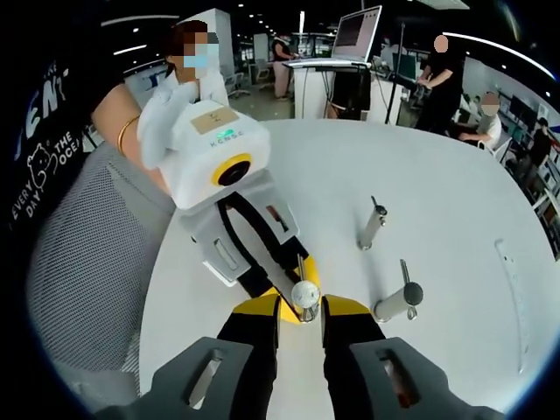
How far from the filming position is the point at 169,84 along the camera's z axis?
0.075 m

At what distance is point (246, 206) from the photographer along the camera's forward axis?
0.490 feet

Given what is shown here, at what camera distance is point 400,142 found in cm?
39.3

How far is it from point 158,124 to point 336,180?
0.259 m

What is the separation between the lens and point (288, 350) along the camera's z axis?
13.7 centimetres

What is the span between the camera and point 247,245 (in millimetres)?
214

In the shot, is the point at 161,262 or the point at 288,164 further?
the point at 288,164

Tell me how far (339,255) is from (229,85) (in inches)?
180.84

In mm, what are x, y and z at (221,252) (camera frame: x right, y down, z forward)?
(-53, 29, 131)

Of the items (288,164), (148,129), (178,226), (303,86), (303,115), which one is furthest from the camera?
(303,115)

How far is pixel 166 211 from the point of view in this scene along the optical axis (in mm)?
263

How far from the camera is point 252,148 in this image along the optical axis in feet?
0.312

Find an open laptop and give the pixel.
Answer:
(358,33)

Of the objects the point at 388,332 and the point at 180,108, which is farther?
the point at 388,332

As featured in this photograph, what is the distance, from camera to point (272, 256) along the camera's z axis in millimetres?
157

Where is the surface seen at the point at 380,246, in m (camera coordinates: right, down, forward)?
(0.108, 0.039, 0.207)

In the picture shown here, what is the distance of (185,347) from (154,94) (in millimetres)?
218

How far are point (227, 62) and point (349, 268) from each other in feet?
15.773
